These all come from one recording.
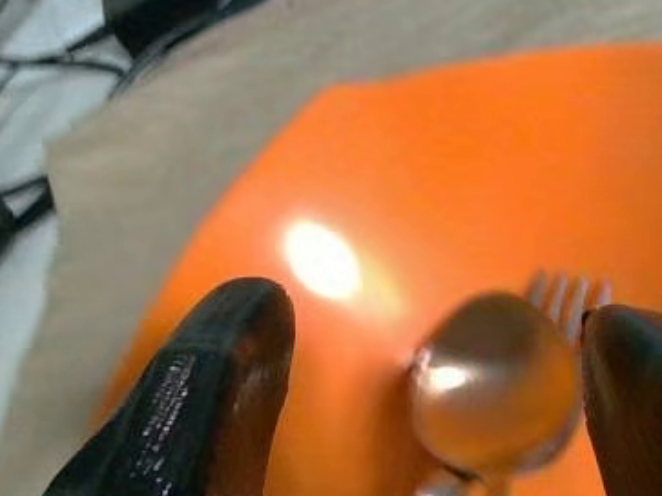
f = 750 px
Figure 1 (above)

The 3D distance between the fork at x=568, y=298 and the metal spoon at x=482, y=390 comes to 36 millimetres.
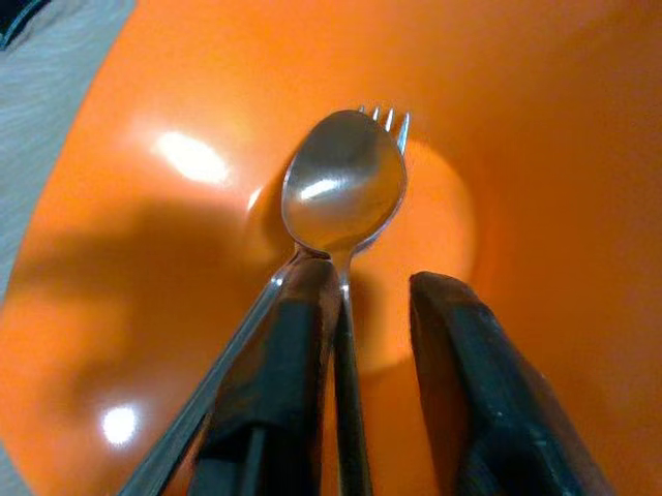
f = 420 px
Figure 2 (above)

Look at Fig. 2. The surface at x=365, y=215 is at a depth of 136 millimetres.
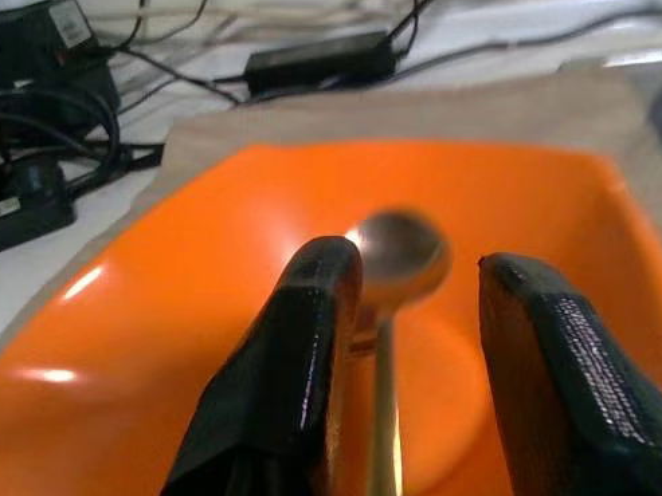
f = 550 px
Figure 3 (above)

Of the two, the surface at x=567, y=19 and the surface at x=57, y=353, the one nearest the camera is the surface at x=57, y=353.
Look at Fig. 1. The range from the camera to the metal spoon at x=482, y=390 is 183 millimetres.
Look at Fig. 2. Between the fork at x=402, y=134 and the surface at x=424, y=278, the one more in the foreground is the surface at x=424, y=278.
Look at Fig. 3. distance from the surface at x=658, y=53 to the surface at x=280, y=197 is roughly 362 millimetres
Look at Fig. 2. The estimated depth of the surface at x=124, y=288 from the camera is 145 millimetres.
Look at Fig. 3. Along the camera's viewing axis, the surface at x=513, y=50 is 468 millimetres out.
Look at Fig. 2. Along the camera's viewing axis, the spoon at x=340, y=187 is 142 millimetres out.
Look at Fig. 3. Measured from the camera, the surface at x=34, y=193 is 373 millimetres away.
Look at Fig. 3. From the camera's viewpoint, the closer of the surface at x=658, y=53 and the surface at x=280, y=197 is the surface at x=280, y=197.
